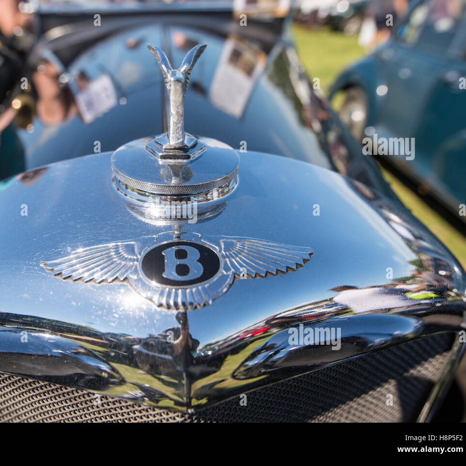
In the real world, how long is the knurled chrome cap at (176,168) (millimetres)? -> 84 millimetres.
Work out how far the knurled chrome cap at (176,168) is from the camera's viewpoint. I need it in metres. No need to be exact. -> Looks like 0.44 metres.
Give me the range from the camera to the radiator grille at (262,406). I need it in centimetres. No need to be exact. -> Somewhere near 45 centimetres.
